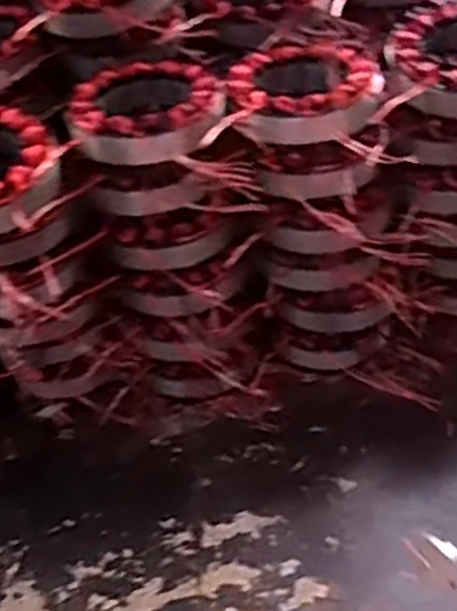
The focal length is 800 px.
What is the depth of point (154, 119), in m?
0.44
